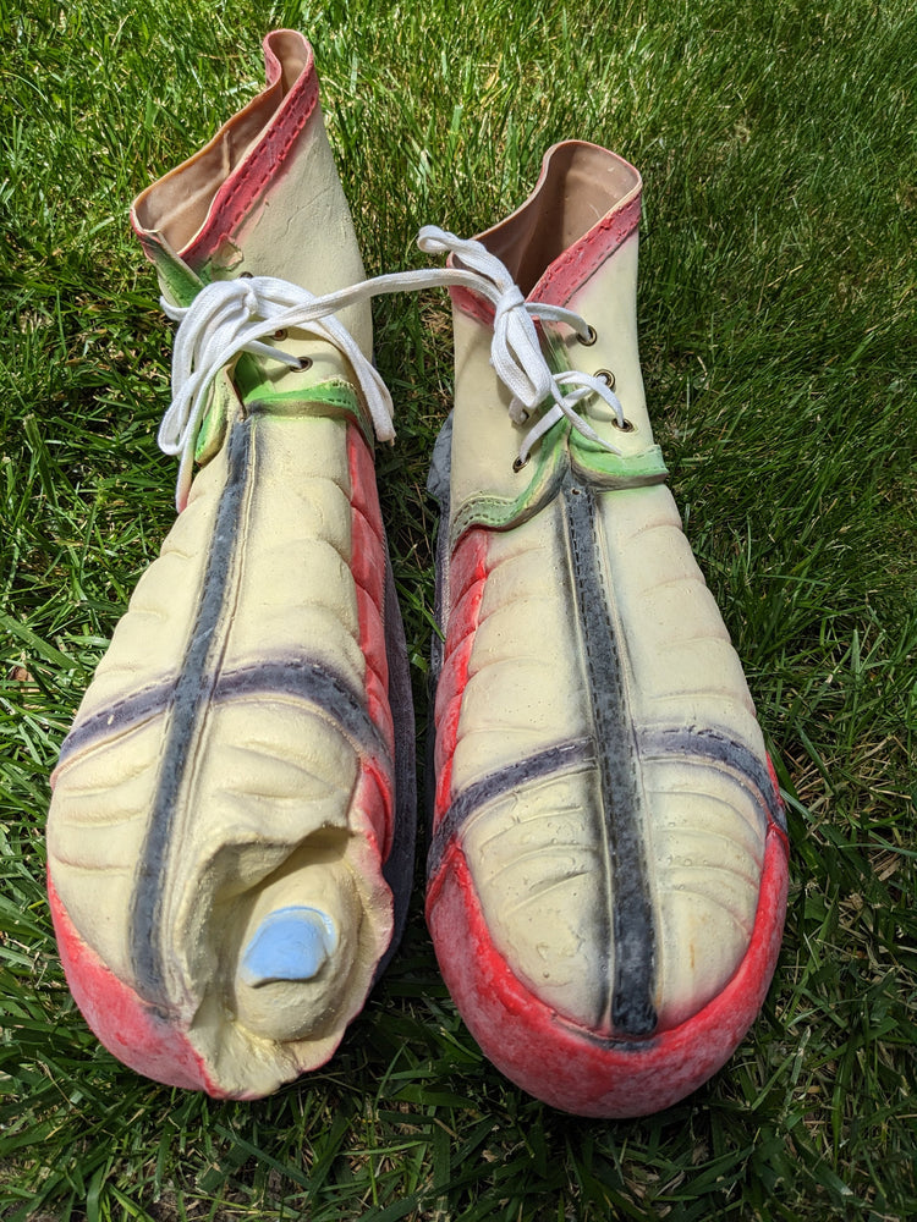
Quick question, how long is the latex rubber shoe @ column 246, row 654 (metres)? -> My estimate is 0.370m.
